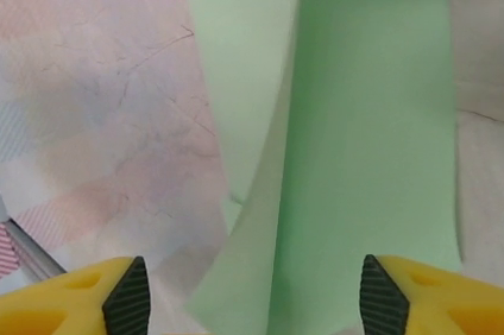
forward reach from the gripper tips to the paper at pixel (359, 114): 2.1 in
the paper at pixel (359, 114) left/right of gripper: Right
